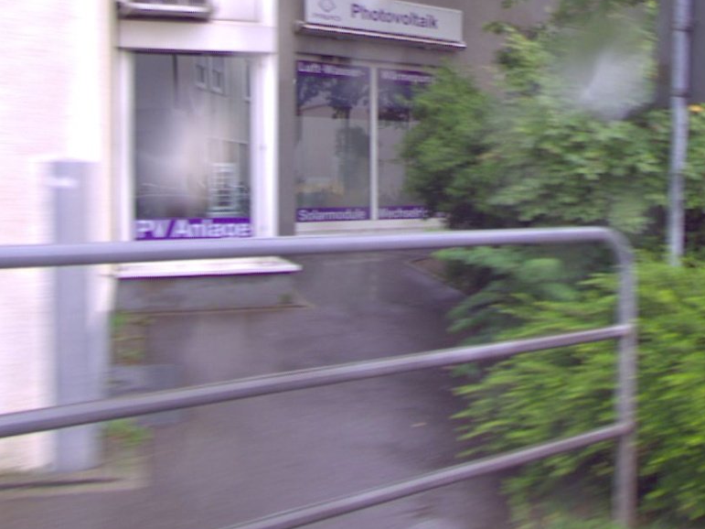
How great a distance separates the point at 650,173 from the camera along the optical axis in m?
4.71

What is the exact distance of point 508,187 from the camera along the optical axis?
502cm

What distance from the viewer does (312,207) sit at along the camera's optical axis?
44.9ft

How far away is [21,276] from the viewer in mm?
3862

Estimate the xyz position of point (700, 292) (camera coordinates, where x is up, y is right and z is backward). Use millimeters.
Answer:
(-121, 1571, -4023)

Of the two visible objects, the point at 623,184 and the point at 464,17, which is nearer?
the point at 623,184

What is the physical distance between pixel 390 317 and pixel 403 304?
0.62 meters

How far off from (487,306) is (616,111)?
1.30 meters

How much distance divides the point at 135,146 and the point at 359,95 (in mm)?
6836

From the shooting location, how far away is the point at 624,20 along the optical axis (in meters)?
5.11

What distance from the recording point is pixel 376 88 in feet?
46.5

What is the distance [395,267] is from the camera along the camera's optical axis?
1047cm

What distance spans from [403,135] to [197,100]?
1.82 meters

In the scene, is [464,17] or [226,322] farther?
[464,17]

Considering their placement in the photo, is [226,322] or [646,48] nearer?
[646,48]

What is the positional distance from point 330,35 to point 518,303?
9086 mm

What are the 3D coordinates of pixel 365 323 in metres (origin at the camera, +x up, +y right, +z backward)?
(-0.44, 0.11, -7.11)

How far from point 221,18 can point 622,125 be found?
4291 millimetres

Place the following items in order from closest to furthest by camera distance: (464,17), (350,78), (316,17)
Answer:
1. (316,17)
2. (350,78)
3. (464,17)

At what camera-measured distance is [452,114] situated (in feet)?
25.8

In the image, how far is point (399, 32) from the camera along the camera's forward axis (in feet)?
45.5

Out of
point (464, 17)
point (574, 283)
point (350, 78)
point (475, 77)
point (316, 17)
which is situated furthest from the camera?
point (464, 17)

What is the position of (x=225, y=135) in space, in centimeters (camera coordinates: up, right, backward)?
(109, -111, -801)
